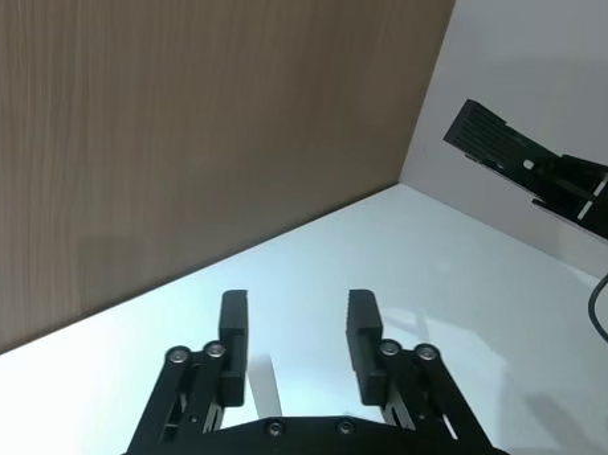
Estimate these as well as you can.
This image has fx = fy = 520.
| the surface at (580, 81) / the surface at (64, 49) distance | 0.584 metres |
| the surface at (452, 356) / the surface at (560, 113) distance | 0.355 metres |
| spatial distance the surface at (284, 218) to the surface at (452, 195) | 0.300 metres |
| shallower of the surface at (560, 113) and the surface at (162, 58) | The surface at (162, 58) |
